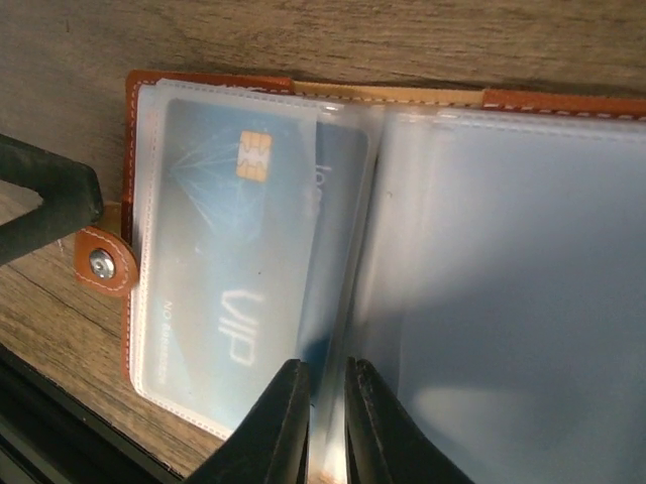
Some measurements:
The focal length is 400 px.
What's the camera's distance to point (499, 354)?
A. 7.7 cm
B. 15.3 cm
A. 7.7 cm
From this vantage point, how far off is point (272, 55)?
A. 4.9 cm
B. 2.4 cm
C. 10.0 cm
C. 10.0 cm
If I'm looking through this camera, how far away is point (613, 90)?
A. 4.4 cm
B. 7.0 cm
B. 7.0 cm
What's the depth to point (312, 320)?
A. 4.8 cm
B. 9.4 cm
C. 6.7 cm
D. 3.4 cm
B. 9.4 cm
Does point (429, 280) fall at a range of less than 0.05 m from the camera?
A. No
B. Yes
A. No
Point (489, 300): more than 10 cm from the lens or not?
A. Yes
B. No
B. No
